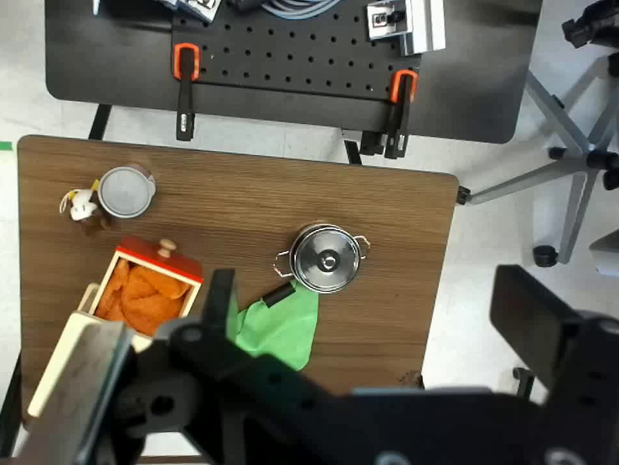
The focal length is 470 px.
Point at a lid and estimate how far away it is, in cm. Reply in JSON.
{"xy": [127, 188], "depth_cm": 60.7}
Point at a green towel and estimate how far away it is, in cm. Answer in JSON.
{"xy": [276, 328], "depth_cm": 71.4}
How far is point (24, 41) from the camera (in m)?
1.22
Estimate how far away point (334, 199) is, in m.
0.70
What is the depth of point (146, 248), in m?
0.63
